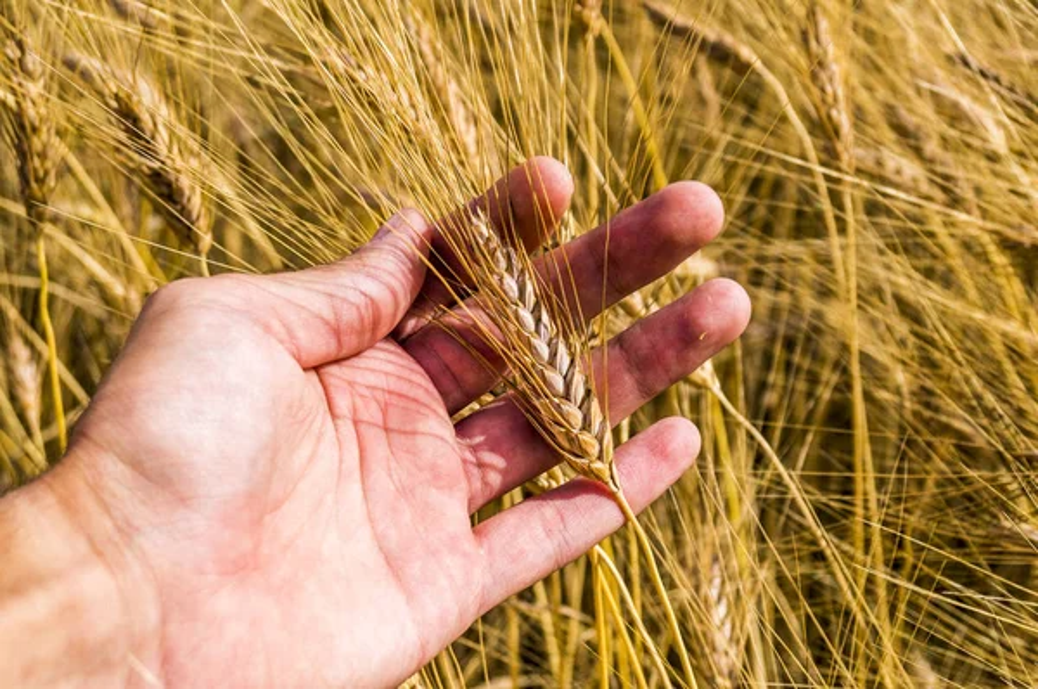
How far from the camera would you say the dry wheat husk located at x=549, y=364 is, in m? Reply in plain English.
The dry wheat husk located at x=549, y=364 lies at roughly 0.413 metres from the camera.

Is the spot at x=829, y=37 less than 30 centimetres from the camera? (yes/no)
No

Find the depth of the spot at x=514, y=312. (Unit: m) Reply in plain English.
Along the camera's viewing axis, the spot at x=514, y=312 is 0.415 metres out.

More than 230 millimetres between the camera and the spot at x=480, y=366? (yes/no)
Yes

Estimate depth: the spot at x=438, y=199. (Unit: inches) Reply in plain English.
The spot at x=438, y=199 is at a depth of 16.1 inches.

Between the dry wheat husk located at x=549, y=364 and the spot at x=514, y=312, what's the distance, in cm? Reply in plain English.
The actual distance between the dry wheat husk located at x=549, y=364 and the spot at x=514, y=312 is close to 1.5 centimetres.

